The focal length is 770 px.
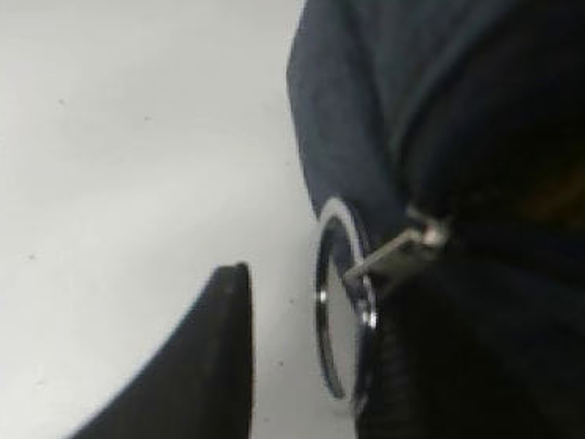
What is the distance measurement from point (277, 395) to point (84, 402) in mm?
41

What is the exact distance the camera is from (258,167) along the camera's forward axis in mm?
190

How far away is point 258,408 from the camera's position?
17.1 centimetres

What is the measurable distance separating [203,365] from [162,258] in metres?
0.09

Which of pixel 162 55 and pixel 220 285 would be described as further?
pixel 162 55

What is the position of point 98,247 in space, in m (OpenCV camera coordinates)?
(-0.045, 0.006, 0.181)

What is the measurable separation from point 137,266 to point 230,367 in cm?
9.0

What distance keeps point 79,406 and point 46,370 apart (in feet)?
0.04

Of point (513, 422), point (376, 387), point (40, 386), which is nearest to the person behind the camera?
point (513, 422)

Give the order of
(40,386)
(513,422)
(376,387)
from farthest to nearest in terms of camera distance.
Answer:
(40,386) → (376,387) → (513,422)

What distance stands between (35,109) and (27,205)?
25mm

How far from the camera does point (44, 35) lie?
198mm

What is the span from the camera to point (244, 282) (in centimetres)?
11.1

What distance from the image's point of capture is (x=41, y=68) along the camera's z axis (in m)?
0.20

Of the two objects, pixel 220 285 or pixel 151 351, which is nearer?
pixel 220 285

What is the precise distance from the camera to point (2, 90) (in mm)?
192

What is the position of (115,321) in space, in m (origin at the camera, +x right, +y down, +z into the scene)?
(-0.039, 0.023, 0.176)

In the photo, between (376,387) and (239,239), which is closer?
(376,387)

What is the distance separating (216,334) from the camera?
95 mm

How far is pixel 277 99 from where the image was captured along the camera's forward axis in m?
0.20

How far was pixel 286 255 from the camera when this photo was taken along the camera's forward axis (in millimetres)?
183

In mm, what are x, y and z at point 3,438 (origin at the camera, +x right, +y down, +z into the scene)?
(-60, 45, 167)

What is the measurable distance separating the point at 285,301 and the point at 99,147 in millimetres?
59
